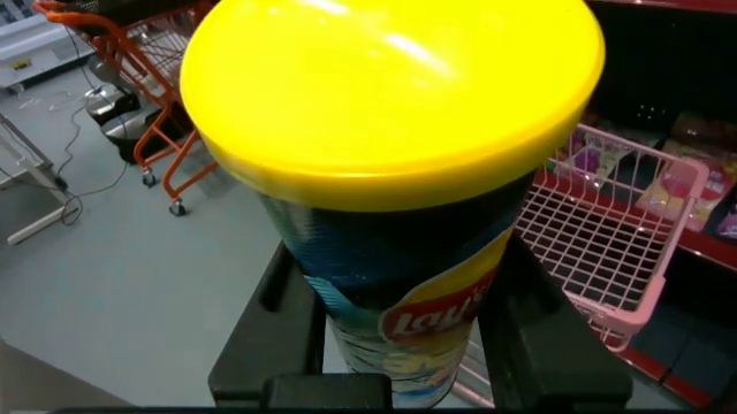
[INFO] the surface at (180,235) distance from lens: 170.3 cm
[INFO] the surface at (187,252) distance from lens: 162.0 cm
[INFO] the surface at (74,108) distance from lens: 305.7 cm
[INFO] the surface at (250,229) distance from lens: 162.4 cm
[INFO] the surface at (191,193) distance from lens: 189.1 cm
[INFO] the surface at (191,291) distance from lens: 146.7 cm
